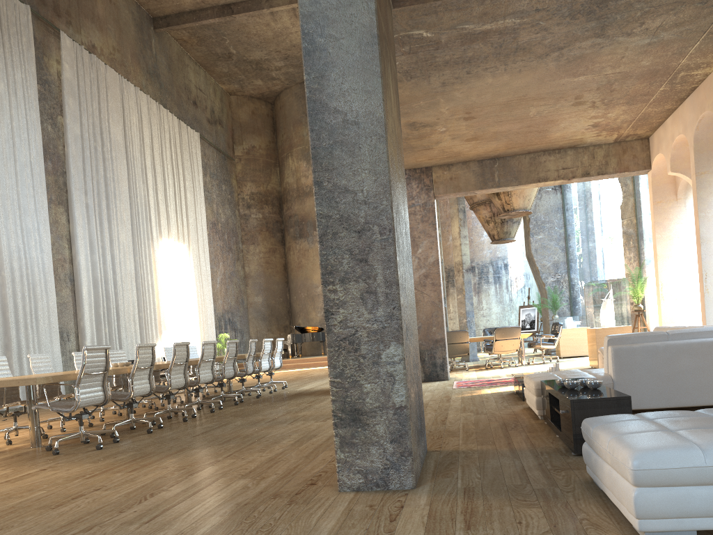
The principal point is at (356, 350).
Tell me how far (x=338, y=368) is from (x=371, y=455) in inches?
20.9

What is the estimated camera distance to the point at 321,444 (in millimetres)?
5203

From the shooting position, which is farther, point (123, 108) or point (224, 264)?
point (224, 264)

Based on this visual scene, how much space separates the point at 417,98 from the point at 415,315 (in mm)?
4464

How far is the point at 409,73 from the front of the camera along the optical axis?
6998 mm

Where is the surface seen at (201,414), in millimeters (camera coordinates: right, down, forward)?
(-2184, 900, 8627)

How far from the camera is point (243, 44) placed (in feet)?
70.7

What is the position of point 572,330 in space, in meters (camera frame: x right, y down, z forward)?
(5.23, -0.48, 14.86)

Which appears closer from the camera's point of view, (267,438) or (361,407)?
(361,407)

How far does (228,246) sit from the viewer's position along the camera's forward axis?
24256 mm

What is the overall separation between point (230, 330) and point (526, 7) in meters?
19.4

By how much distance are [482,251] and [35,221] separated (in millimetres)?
16128

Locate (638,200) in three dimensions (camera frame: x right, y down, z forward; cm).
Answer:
(1029, -544, 2230)

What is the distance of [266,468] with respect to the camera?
4381 millimetres

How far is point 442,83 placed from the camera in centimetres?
737

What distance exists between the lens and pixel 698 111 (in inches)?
324

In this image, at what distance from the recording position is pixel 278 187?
27.1 metres

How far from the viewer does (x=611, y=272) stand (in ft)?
89.1

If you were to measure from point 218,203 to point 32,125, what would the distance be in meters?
10.6

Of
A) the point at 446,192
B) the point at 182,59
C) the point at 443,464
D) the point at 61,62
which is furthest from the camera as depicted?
the point at 182,59

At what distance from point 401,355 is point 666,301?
28.3 feet

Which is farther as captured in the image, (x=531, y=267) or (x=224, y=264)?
(x=224, y=264)

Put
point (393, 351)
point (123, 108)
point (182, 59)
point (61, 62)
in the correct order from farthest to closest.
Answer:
point (182, 59)
point (123, 108)
point (61, 62)
point (393, 351)
